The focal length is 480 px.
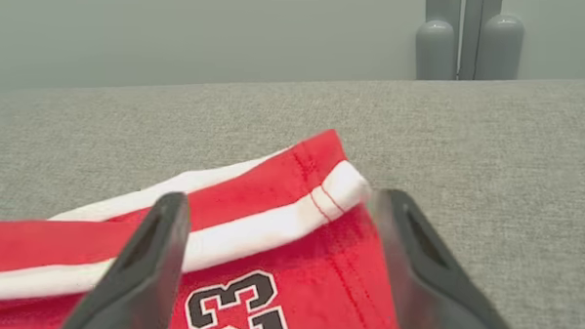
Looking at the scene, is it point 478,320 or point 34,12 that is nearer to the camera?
point 478,320

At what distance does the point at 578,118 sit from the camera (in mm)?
228

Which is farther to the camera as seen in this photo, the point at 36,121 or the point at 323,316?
the point at 36,121

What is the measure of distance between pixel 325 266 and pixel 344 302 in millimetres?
16

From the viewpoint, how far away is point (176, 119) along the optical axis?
0.922ft

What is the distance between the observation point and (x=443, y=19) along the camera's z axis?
52.0 cm

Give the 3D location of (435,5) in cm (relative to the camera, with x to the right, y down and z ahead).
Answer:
(14.9, -16.6, 51.2)

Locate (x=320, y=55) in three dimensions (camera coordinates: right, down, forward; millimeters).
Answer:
(34, -131, 583)

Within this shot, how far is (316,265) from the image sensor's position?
0.554ft

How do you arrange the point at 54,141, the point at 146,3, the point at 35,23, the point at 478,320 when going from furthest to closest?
the point at 35,23, the point at 146,3, the point at 54,141, the point at 478,320

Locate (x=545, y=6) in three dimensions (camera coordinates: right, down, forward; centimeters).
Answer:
(25.0, -15.6, 48.8)

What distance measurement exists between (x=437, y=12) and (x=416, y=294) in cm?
48.6

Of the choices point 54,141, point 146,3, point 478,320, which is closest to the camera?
point 478,320

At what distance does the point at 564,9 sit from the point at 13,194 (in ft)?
1.667

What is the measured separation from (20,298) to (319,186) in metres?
0.110

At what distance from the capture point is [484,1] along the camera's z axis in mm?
499

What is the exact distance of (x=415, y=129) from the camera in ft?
0.785

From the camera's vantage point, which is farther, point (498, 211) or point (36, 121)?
point (36, 121)

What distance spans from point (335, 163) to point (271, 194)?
0.026 metres

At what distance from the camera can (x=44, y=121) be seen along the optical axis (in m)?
0.306

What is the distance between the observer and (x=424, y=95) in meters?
0.266

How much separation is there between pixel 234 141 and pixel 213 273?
0.096 meters

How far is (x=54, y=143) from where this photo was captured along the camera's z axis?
28.1 centimetres
